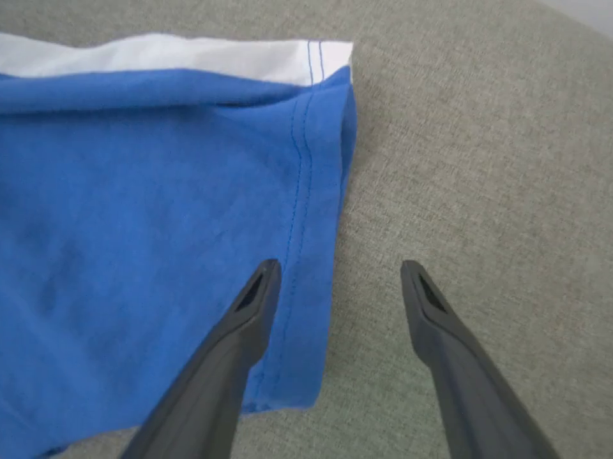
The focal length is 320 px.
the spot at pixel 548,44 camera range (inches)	7
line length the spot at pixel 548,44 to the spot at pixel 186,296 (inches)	9
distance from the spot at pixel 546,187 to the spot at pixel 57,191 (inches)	9
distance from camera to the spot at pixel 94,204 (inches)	5
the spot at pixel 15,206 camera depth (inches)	5
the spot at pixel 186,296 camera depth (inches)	5
